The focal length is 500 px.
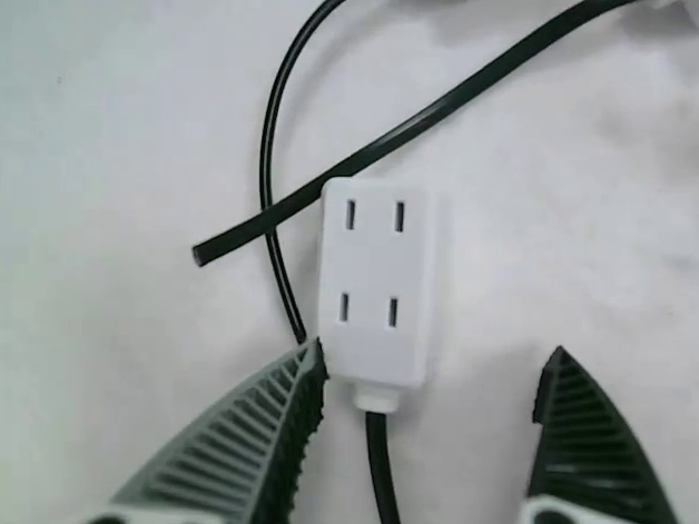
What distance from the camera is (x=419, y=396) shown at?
0.129 meters

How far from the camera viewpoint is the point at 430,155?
13.5cm

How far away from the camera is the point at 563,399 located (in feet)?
0.337

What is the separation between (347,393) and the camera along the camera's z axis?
13.4 cm

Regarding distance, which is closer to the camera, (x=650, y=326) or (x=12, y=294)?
(x=650, y=326)

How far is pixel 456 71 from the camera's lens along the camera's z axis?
0.135 meters

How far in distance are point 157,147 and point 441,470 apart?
12.4cm

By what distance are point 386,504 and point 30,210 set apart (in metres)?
0.145

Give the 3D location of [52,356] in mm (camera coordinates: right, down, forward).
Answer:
(-94, 30, 160)

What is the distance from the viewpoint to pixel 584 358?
12.0 cm

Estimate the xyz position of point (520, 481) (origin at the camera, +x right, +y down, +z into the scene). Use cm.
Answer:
(4.1, 5.3, 12.2)

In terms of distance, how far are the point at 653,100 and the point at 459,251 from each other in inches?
2.31

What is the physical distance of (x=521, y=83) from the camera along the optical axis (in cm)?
13.0

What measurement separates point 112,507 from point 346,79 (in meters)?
0.117

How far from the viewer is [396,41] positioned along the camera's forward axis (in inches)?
5.52

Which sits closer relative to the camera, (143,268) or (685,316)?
(685,316)

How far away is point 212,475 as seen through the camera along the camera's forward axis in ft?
0.276

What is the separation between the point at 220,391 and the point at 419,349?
0.211 ft

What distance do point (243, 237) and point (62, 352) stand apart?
0.247ft

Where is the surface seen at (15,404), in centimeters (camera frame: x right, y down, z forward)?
(-10.8, 4.6, 16.2)
